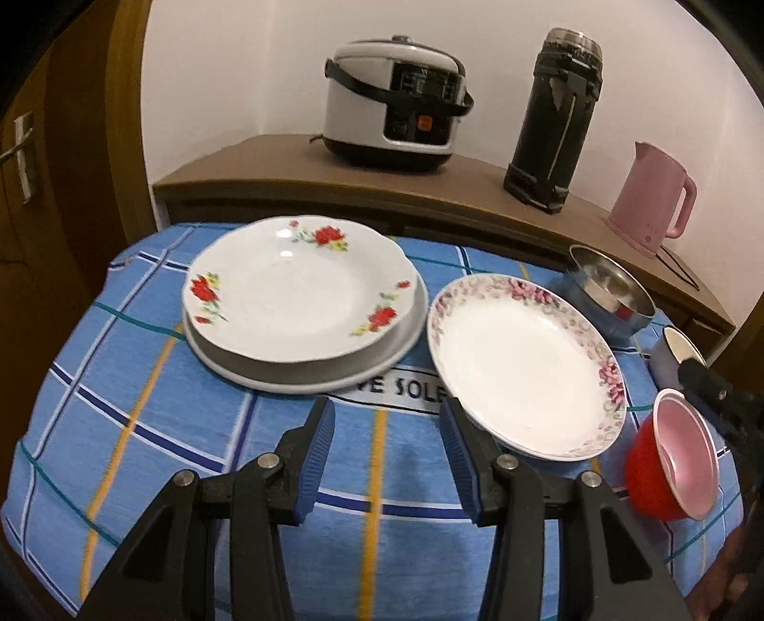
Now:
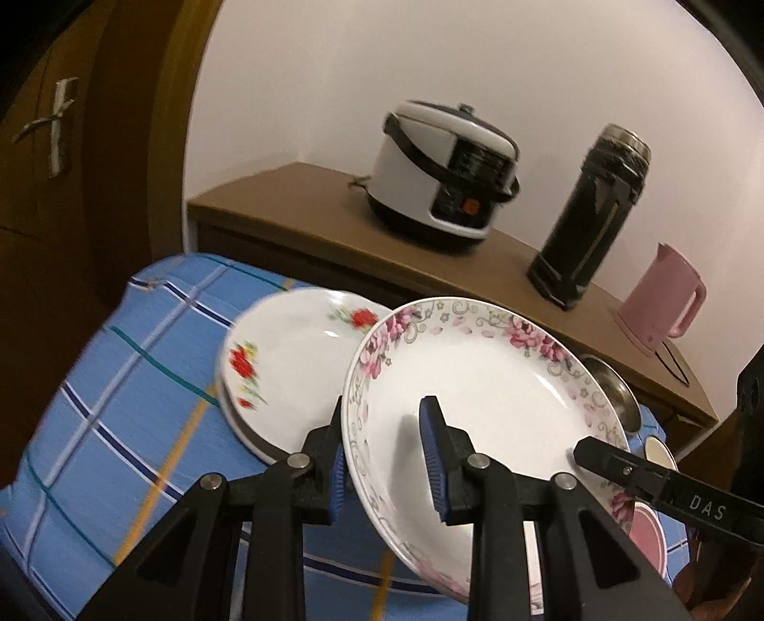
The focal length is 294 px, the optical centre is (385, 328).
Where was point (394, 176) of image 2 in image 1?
[344, 112]
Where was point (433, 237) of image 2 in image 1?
[395, 161]
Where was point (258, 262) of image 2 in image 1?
[228, 222]
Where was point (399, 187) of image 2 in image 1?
[351, 120]
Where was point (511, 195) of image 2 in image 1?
[465, 106]
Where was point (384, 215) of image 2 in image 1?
[344, 152]
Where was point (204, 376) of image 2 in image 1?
[173, 317]
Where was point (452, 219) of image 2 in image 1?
[410, 139]
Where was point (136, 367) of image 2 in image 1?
[112, 327]
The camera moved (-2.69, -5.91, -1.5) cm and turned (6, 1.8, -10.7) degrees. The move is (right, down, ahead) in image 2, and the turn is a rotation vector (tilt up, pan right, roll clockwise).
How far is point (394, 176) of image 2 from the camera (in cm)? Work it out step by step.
In image 1: (344, 112)
Lens distortion: too large to triangulate
Depth by eye ≈ 36.2 cm
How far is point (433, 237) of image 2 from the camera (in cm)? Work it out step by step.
In image 1: (395, 161)
Lens distortion: too large to triangulate
Depth by eye ≈ 39.9 cm
